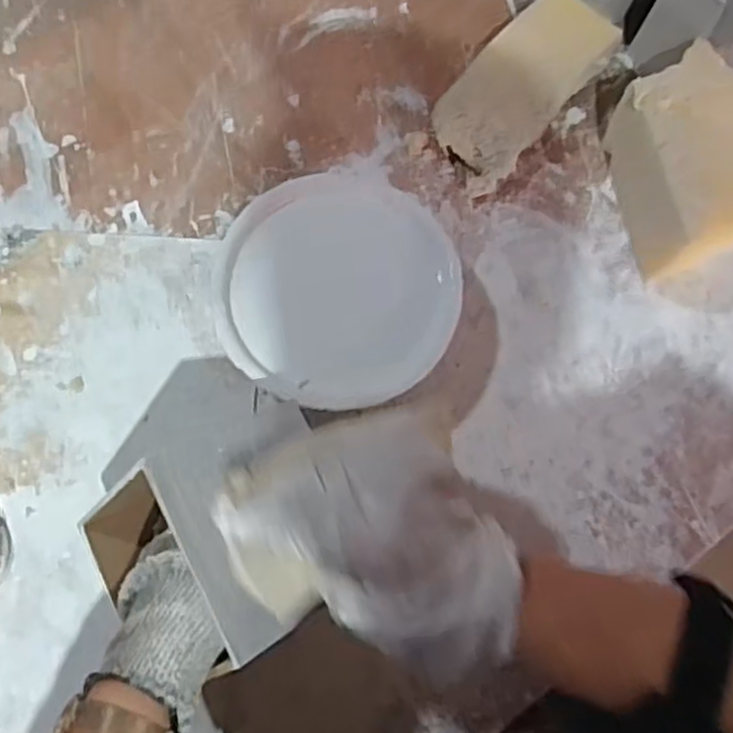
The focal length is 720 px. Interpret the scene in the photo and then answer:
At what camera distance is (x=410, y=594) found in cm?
32.1

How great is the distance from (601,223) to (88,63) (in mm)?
458

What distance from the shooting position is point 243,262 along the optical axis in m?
0.510

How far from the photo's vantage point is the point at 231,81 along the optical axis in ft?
1.951

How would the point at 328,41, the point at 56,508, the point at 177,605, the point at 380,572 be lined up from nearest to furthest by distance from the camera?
the point at 380,572
the point at 177,605
the point at 56,508
the point at 328,41

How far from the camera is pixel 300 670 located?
0.475 metres

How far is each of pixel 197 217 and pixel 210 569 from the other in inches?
12.03

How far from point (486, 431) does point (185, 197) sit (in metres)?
0.303

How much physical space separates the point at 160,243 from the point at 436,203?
22.7cm

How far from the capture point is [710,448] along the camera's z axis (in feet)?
1.790

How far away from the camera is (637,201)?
0.557 meters

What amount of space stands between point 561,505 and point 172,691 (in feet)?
0.987

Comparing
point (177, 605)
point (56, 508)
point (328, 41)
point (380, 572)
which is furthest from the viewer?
point (328, 41)

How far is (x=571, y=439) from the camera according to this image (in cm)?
54.5

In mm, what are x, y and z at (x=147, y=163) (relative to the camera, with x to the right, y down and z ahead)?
(-183, -170, 576)

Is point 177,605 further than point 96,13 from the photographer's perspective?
No

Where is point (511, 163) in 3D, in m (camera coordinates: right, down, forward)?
(0.118, -0.168, 0.579)

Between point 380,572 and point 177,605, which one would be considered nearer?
point 380,572

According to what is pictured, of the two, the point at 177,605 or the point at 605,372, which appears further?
the point at 605,372

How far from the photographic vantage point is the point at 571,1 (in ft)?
1.870

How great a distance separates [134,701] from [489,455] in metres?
0.291

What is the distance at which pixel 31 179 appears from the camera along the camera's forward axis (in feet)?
1.857

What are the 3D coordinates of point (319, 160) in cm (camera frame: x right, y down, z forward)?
(-3.9, -17.3, 58.4)
